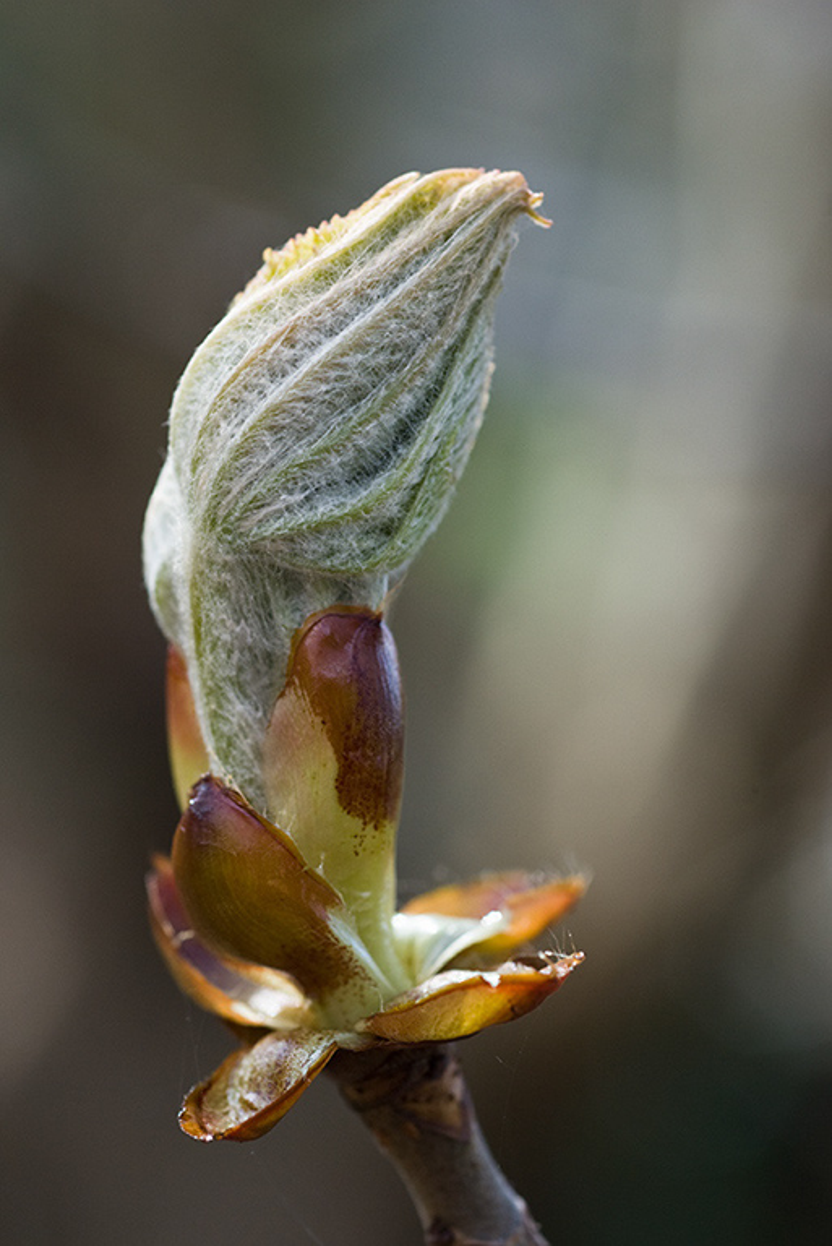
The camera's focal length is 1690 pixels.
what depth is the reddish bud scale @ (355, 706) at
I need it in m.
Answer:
0.108m
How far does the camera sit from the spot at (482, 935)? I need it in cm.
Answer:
11.9cm
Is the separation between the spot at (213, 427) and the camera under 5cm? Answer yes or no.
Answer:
No
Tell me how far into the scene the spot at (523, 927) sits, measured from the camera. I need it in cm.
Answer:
12.4cm
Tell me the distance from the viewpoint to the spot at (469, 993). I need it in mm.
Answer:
105mm
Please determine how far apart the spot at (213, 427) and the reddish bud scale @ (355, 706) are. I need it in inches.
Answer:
0.8in
